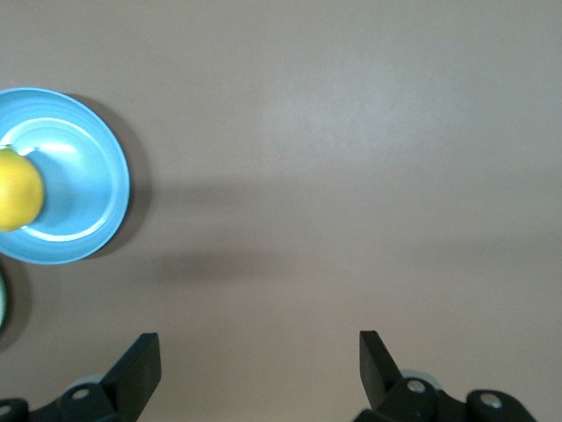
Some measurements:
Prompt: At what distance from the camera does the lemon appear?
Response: 36.1 cm.

